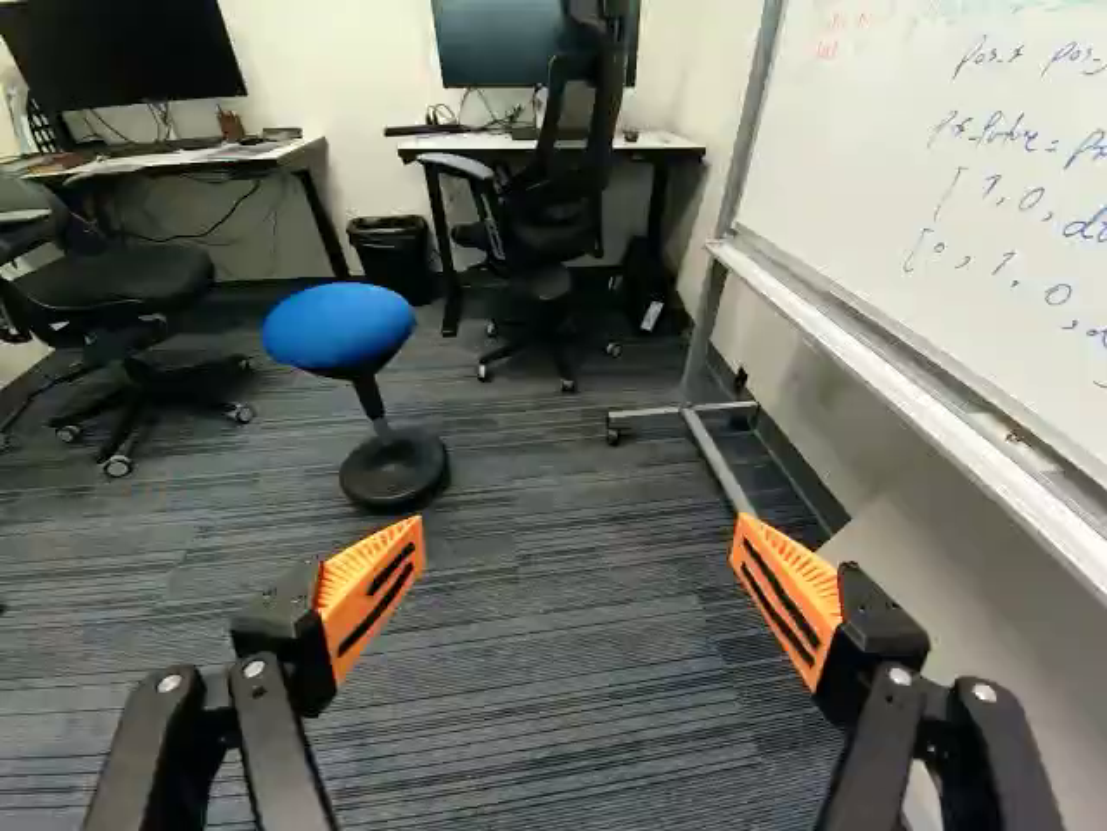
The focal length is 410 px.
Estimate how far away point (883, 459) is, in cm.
97.0
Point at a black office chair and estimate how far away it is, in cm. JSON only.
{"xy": [563, 165], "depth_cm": 127.0}
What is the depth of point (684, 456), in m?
1.425
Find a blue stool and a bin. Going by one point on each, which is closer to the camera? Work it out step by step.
Blue stool: pixel (338, 328), depth ≈ 87.3 cm
Bin: pixel (393, 260), depth ≈ 207.7 cm
Comparison: 87.3 < 207.7
Answer: blue stool
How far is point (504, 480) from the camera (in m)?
1.338
